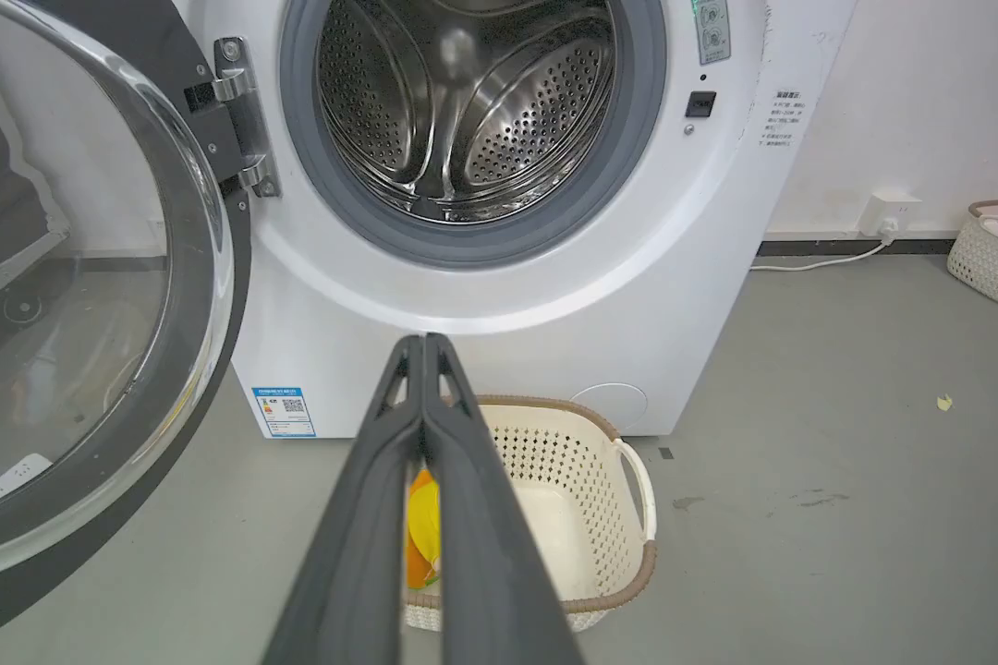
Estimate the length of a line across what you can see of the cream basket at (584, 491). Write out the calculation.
True size ≈ 23.1 cm
Endpoints: (546, 399), (630, 600)
Apparent size = √((630 - 546)² + (600 - 399)²) = 218 px
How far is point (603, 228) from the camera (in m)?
0.47
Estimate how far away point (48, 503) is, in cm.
25.7
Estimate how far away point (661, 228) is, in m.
0.46
